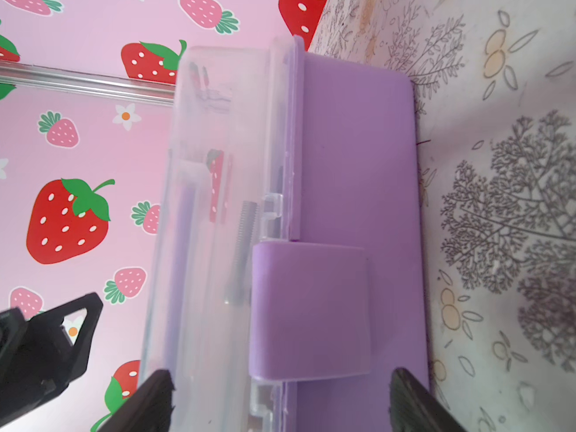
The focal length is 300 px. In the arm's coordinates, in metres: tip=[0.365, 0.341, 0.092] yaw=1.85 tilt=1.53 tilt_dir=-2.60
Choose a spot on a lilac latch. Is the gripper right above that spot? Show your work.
Lilac latch: at (311, 307)
Spot straight below the gripper: (493, 399)
Error right in the picture: about 0.001 m
Error up in the picture: about 0.028 m
Picture right, in the arm's axes = (cos(yaw), sin(yaw)) = (cos(1.85), sin(1.85)) = (-0.276, 0.961)
Picture up, in the arm's axes = (-sin(yaw), cos(yaw)) = (-0.961, -0.276)
Move = error right * picture right + error up * picture up = 0.001 * (-0.276, 0.961) + 0.028 * (-0.961, -0.276) = (-0.027, -0.007) m
Target = tip + move = (0.365, 0.341) + (-0.027, -0.007) = (0.338, 0.334) m
Length of the move = sqrt((-0.027)^2 + (-0.007)^2) = 0.028 m
Lined up (within 0.02 m)? 0.028 >= 0.02, so no
